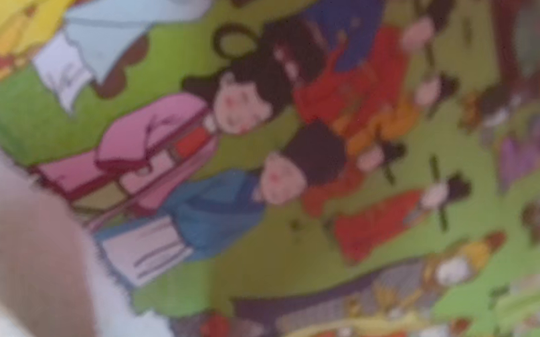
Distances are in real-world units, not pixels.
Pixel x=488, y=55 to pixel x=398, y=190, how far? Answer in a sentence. The estimated distance from pixel x=398, y=190 to pixel x=488, y=55 is 0.024 m.
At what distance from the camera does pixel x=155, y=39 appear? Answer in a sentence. The distance between the lens and pixel x=155, y=39 is 0.060 m.
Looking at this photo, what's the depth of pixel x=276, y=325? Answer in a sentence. Looking through the camera, pixel x=276, y=325 is about 0.094 m away.
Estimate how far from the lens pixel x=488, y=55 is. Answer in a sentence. Measured from the camera, pixel x=488, y=55 is 0.082 m away.
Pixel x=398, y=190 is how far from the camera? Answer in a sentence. The range from the camera to pixel x=398, y=190 is 0.088 m.
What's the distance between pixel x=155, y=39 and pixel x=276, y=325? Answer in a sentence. The estimated distance from pixel x=276, y=325 to pixel x=155, y=39 is 0.059 m.
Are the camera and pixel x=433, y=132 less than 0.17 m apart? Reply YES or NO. YES.
